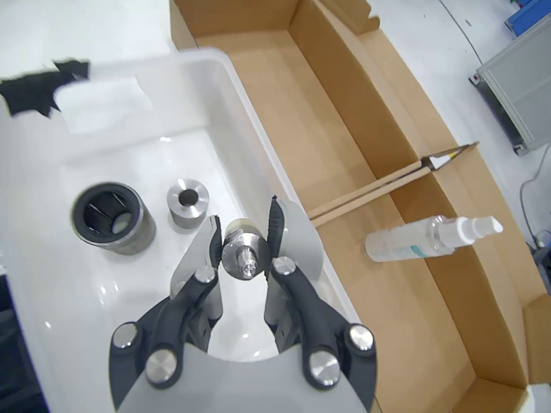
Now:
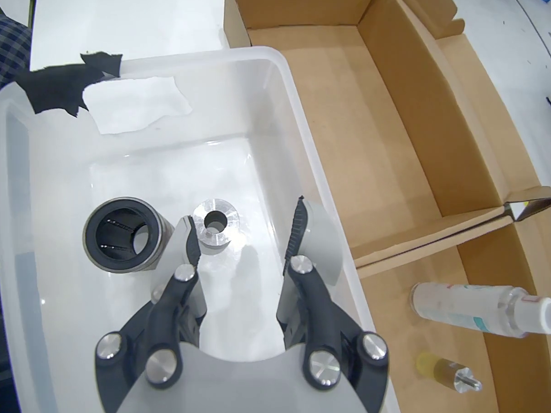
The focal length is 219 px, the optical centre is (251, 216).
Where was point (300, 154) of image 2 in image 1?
[251, 131]
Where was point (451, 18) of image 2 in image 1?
[367, 17]
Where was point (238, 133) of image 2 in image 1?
[197, 126]
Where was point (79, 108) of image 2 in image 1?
[53, 109]
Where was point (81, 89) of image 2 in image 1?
[55, 92]
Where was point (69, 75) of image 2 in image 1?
[45, 81]
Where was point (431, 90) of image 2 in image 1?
[353, 77]
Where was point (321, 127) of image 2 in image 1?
[269, 117]
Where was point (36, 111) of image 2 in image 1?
[12, 115]
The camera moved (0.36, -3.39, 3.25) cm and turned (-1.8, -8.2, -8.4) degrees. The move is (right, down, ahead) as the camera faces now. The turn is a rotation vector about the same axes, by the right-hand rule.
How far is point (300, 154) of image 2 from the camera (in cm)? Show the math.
In image 1: (251, 131)
Lens distortion: small
With the camera's turn undone = (251, 131) rotated by (1.8, 8.2, 8.4) degrees = (296, 125)
Shift in y = 125 - 154 = -29 px
Pixels from centre = 125 - 216 = -91 px
Depth = (focal length × move down - pixels from centre × move ahead) / shift = (219 × (-3.39) - (-91) × 3.25) / (-29) = (-742.41 - (-295.75)) / (-29) = -446.66 / (-29) = 15.4 cm
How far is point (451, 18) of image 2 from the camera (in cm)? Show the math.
In image 1: (367, 17)
Lens distortion: too large to triangulate
Estimated depth ≈ 32.0 cm
